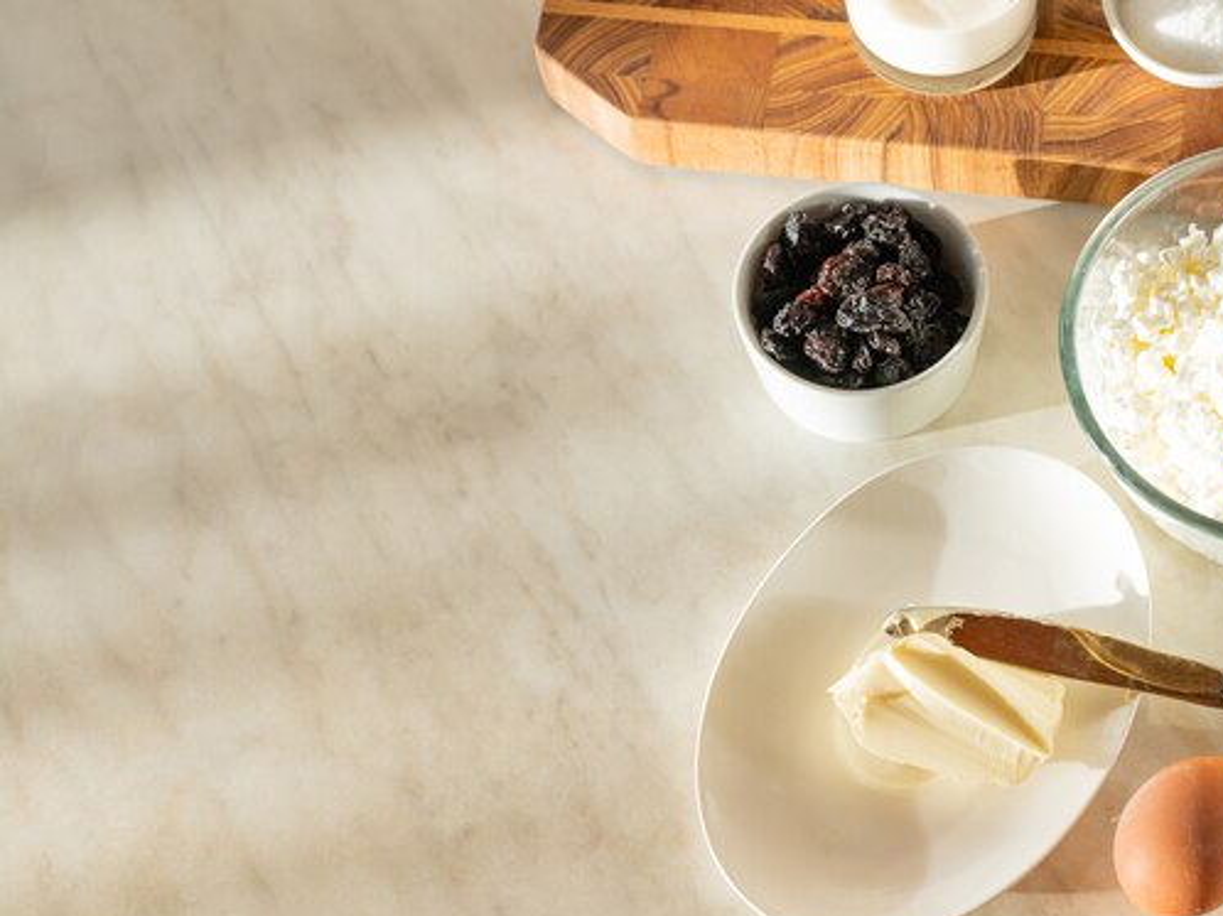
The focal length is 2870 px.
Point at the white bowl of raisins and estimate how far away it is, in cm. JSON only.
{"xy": [863, 310], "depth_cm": 89.8}
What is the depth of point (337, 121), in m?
1.029
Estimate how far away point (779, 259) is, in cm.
91.8
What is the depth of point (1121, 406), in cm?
87.8
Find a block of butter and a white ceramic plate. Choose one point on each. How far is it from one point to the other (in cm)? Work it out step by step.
Block of butter: pixel (949, 710), depth ≈ 86.3 cm
White ceramic plate: pixel (823, 629), depth ≈ 90.9 cm
Gap in the image plane ≈ 4.3 cm
Depth gap = 90.9 − 86.3 = 4.6 cm
Total distance = √(gap in the image plane² + depth gap²) = √(4.3² + 4.6²) = 6.3 cm
